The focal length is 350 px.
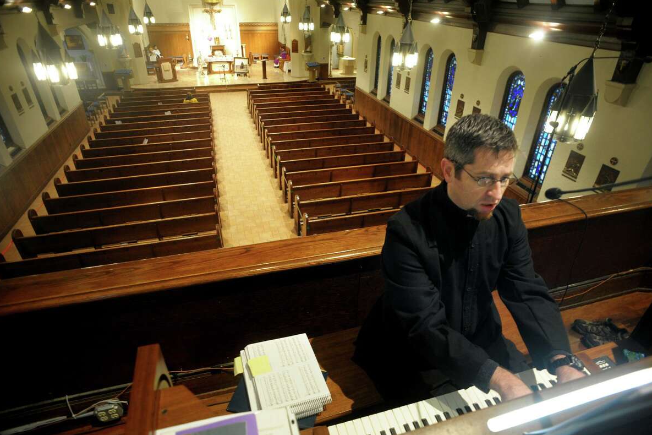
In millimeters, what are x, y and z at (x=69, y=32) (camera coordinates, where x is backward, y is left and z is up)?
(-13828, 10193, 7350)

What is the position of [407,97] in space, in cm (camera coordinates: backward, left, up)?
(-1025, -240, 355)

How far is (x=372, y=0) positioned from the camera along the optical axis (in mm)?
11368

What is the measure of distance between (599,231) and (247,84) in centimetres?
1662

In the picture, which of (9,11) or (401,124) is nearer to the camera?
(9,11)

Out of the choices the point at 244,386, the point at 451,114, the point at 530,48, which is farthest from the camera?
the point at 451,114

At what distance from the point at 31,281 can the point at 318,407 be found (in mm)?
1468

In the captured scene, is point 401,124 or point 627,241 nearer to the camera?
point 627,241

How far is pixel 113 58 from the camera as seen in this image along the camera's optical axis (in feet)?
48.9

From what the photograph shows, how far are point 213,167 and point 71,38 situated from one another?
38.4 ft

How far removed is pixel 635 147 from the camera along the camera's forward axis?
14.4 ft

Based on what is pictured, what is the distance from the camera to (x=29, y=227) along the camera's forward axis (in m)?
6.54

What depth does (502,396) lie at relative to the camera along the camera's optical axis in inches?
50.8

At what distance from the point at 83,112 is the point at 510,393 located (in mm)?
13375

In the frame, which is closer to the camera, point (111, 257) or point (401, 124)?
point (111, 257)

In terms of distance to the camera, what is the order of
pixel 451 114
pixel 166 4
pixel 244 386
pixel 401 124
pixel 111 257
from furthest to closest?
1. pixel 166 4
2. pixel 401 124
3. pixel 451 114
4. pixel 111 257
5. pixel 244 386

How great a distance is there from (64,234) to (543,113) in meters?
7.68

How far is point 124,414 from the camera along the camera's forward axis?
1881 millimetres

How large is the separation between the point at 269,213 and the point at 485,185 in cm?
560

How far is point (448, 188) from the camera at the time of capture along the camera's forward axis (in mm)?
1456

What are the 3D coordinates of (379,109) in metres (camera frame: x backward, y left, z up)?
(-12.23, -1.88, 3.79)

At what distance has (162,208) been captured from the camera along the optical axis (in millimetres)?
5279

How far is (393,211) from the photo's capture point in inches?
208
